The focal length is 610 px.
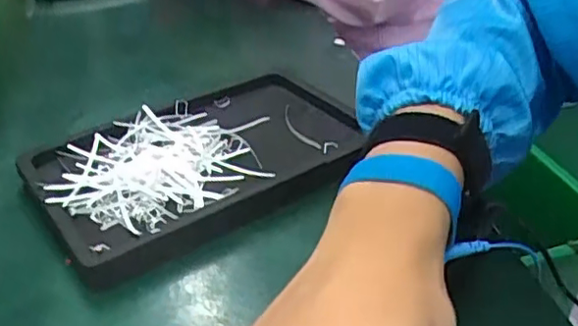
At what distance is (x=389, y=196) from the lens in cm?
28.7

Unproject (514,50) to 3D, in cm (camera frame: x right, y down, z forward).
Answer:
(12.8, -6.4, 34.7)

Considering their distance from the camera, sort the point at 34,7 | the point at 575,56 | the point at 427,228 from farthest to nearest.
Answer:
the point at 34,7, the point at 575,56, the point at 427,228

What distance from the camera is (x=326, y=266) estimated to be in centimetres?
26.8

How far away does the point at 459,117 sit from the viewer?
32.2cm

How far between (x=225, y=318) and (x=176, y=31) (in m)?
0.616

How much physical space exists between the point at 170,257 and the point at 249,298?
60mm

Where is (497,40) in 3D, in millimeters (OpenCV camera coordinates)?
(119, -70, 350)

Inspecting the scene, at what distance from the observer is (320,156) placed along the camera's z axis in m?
0.452

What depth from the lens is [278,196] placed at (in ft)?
1.392

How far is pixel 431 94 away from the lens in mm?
330

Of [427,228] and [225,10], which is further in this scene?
[225,10]

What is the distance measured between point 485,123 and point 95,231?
25.1cm

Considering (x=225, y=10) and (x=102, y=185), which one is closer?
(x=102, y=185)

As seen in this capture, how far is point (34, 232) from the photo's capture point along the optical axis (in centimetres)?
41.5

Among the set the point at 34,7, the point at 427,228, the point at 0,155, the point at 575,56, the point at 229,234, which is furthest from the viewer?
the point at 34,7

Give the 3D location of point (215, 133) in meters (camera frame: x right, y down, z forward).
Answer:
(-0.057, -0.023, 0.479)

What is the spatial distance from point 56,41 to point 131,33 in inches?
4.11

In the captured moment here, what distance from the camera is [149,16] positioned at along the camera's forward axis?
87.7 cm

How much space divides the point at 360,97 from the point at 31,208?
0.808ft

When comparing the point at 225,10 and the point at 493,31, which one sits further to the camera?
the point at 225,10

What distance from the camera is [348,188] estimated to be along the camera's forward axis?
0.305 m

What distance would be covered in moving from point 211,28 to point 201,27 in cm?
1.6
